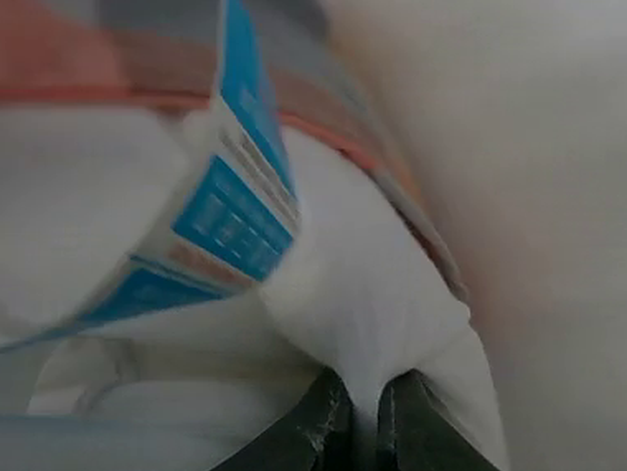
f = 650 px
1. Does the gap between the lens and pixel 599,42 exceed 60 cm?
no
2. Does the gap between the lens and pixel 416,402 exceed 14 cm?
no
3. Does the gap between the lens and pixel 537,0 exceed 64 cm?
no
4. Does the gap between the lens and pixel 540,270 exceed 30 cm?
no
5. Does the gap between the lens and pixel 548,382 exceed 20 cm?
yes
